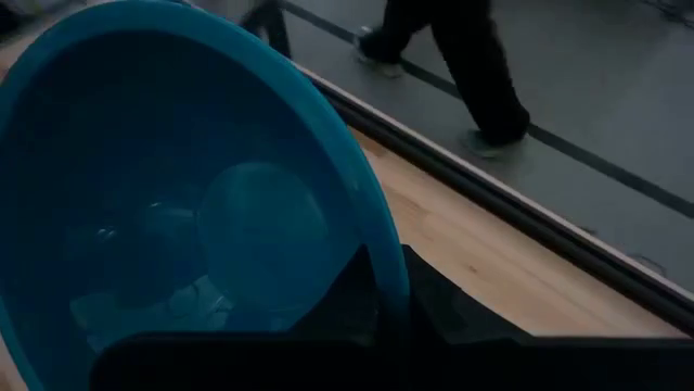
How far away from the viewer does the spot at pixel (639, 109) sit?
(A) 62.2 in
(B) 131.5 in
(A)
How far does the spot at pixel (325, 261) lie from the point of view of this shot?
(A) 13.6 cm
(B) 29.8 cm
(A)
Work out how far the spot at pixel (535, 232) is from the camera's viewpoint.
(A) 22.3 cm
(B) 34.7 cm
(B)
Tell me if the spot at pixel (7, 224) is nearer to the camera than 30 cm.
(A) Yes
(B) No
(A)
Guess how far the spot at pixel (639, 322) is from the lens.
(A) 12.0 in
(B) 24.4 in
(A)
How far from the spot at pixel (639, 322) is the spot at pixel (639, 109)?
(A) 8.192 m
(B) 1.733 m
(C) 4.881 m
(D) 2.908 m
(B)
